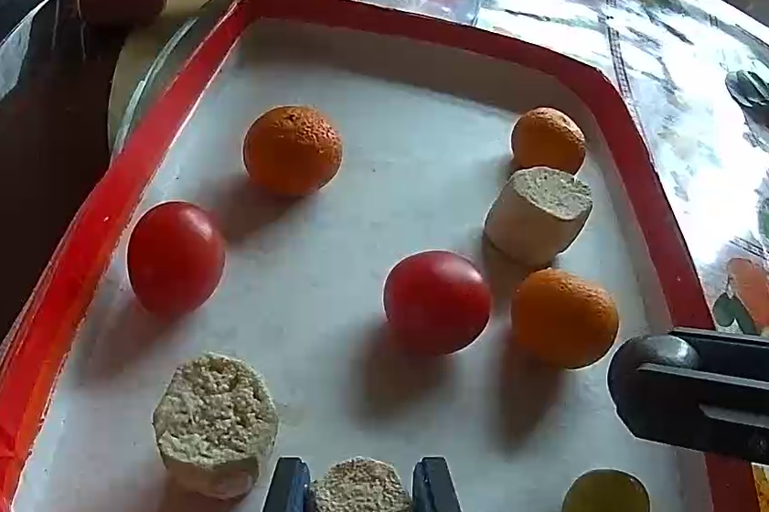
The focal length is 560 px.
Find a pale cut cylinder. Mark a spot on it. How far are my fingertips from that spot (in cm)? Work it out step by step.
Where the fingertips would meet: pixel (358, 476), depth ~ 13.1 cm
Pale cut cylinder: pixel (541, 209), depth ~ 18.8 cm
Forward = object depth - fingertip depth = 18.8 - 13.1 = 5.7 cm
Right of the fingertips ~ 6.4 cm
Down from the fingertips ~ -7.7 cm
Straight-line distance = sqrt(forward**2 + right**2 + down**2) = sqrt(5.7**2 + 6.4**2 + (-7.7)**2) = 11.5 cm
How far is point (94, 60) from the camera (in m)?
0.320
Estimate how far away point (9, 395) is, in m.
0.119
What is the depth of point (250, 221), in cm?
19.8
